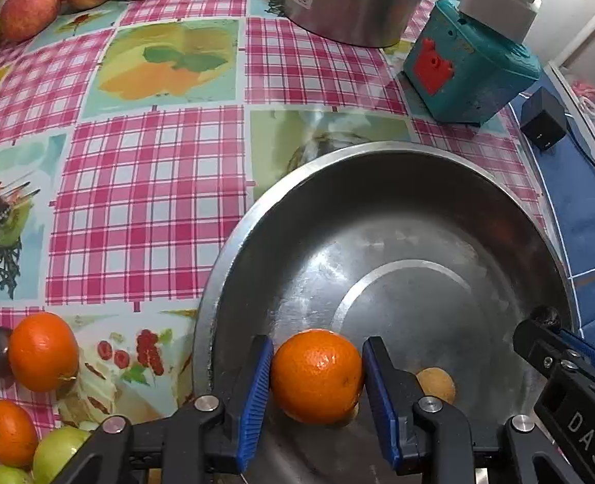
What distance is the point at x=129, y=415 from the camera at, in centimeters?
The depth is 12.4 cm.

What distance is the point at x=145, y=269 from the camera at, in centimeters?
The depth is 15.0 cm.

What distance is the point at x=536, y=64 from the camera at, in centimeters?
The depth is 15.7 cm.

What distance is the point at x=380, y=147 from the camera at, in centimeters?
The depth is 15.8 cm.

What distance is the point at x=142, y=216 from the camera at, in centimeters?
The depth is 15.8 cm.

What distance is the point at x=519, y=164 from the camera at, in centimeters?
The depth is 23.0 cm.

